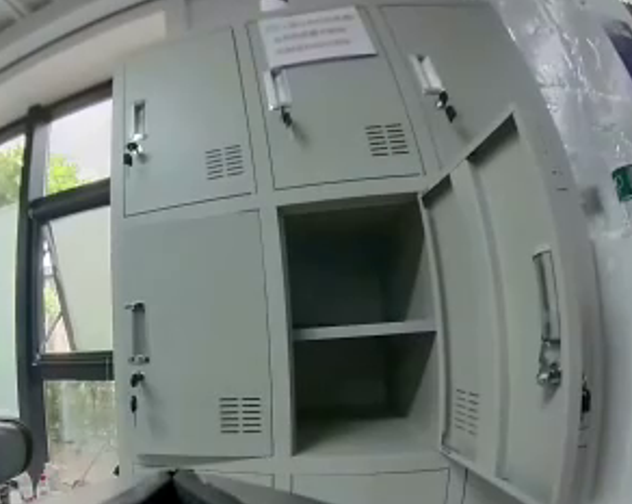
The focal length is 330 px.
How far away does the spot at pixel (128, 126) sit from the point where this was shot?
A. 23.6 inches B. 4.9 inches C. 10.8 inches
A
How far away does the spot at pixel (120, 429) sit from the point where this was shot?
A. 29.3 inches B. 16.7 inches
B
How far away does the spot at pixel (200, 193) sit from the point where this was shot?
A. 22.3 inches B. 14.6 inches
A
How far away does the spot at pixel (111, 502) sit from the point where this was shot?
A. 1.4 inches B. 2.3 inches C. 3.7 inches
B
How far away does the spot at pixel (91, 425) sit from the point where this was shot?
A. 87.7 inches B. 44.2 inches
B
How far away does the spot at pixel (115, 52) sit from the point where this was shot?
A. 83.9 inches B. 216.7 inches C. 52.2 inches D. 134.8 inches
C
